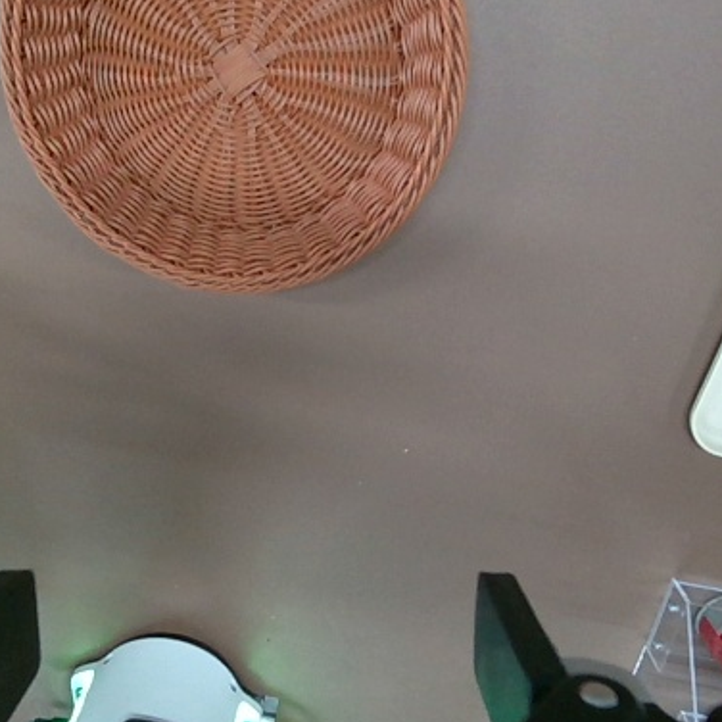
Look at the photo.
how far should the hand go to the side and up or down to be in front of the basket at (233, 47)
Measure in centimetres.
Move the gripper 4.3 cm to the left and 19.3 cm up.

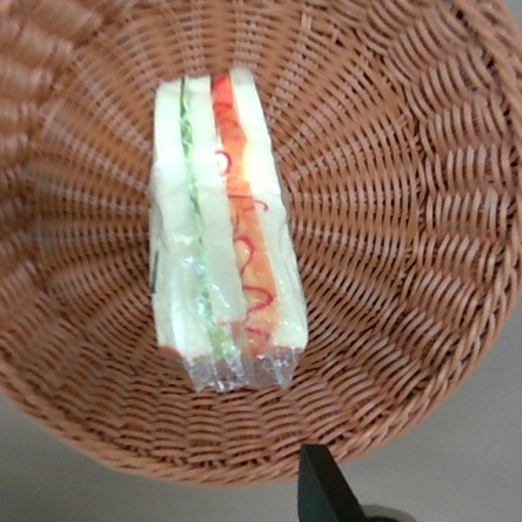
how far should the hand go to the side and up or down to be in front of the basket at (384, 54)
Measure in centimetres.
Move the gripper 11.2 cm to the right and 14.6 cm up.

